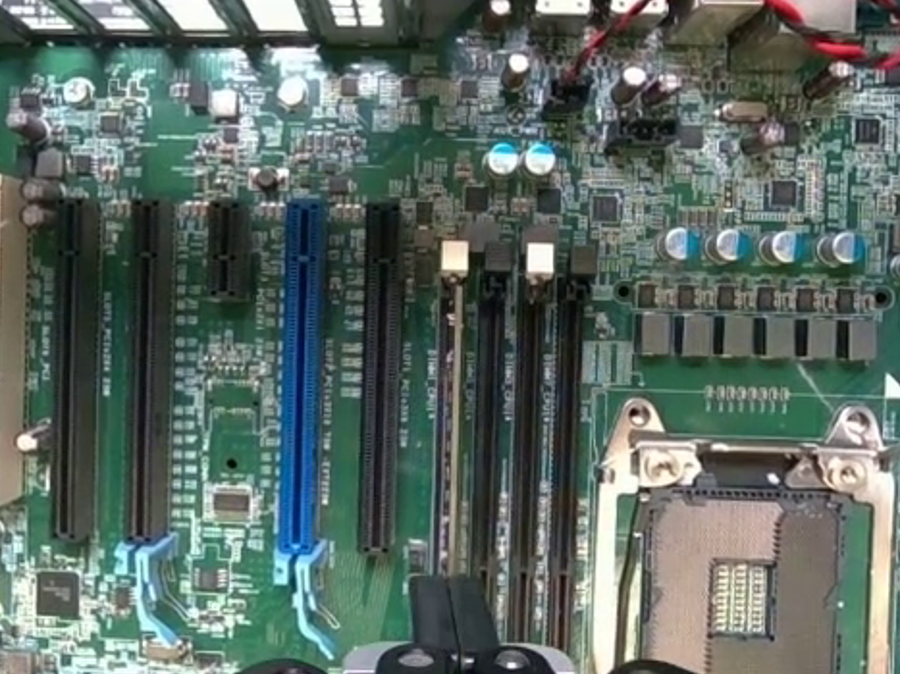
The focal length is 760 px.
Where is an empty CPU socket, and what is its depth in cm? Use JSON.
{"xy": [748, 567], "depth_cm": 19.6}
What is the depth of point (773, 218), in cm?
19.7
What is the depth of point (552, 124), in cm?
19.9
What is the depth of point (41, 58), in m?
0.205
